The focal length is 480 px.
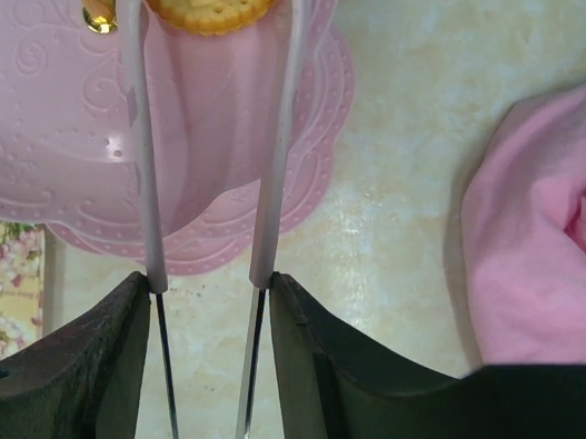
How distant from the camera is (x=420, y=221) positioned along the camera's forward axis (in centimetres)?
38.4

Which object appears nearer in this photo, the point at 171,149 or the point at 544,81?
the point at 171,149

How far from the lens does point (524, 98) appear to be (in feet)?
1.273

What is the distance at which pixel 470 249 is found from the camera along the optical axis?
1.186 feet

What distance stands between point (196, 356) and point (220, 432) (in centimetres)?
6.4

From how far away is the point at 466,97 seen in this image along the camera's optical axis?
1.259ft

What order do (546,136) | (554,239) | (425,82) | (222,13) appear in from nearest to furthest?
(222,13) → (554,239) → (546,136) → (425,82)

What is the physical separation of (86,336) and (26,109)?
104 millimetres

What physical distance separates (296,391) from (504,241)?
0.275 metres

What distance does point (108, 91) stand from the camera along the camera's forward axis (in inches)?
6.16

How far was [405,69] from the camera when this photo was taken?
1.240 feet

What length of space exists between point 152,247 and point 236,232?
22.1cm

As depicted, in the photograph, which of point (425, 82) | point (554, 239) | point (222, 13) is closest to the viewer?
point (222, 13)

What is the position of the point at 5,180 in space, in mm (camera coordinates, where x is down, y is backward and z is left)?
(-13, -151, 98)

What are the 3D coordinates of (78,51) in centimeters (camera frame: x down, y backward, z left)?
(-5.7, -15.4, 7.3)

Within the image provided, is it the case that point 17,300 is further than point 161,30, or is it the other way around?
point 17,300

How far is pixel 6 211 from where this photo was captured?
0.150 metres

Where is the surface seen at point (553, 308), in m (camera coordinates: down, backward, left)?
(0.061, -0.357, -0.177)

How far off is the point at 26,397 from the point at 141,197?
3.47 inches

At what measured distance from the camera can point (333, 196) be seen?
37.7cm

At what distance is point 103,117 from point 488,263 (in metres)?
0.281

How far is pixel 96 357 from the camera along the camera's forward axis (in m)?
0.080

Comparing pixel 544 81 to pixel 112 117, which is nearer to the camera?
pixel 112 117
